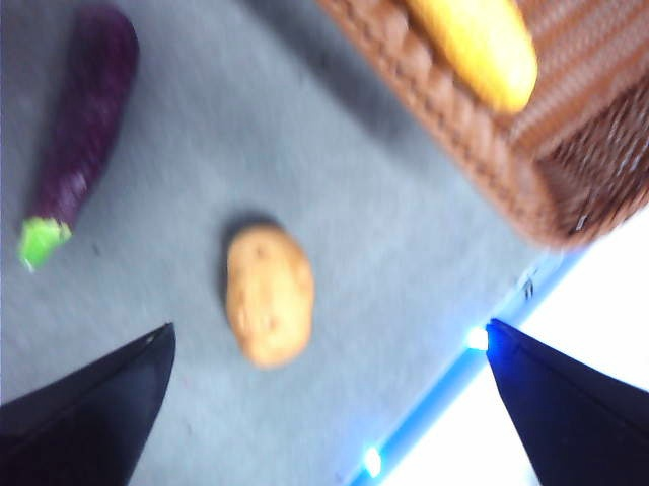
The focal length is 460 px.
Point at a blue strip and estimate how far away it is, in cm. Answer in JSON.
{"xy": [445, 404], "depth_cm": 38.3}
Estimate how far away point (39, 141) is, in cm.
30.7
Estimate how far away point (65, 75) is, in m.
0.31
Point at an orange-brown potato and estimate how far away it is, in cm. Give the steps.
Position in the image: (269, 293)
Edge pixels: (267, 368), (273, 226)
Size in the image = √((273 − 267)² + (368 − 226)²) = 142 px
Actual size ≈ 9.4 cm
Distance from the camera = focal length × actual size ÷ size in the image = 460 × 9.4 ÷ 142 = 30.5 cm
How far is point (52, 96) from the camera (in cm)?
30.9
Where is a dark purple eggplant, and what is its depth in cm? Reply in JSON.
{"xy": [79, 123], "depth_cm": 28.5}
